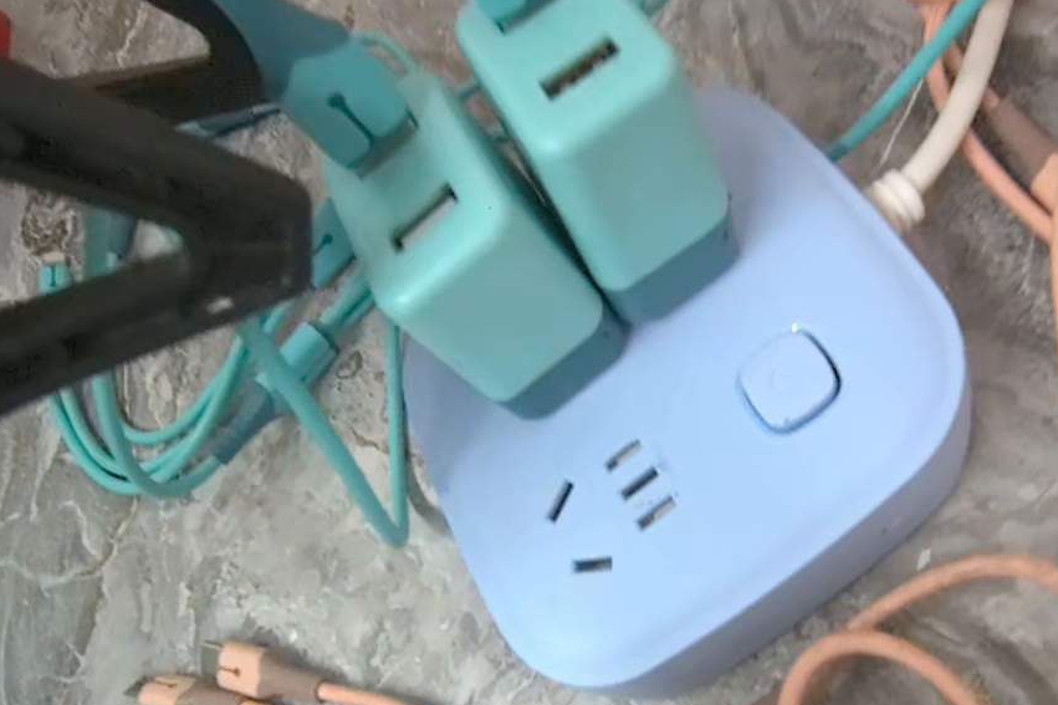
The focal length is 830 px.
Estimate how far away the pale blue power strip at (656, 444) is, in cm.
14.4
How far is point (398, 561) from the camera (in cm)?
20.1
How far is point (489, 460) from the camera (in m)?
0.16
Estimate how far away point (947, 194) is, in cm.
17.9
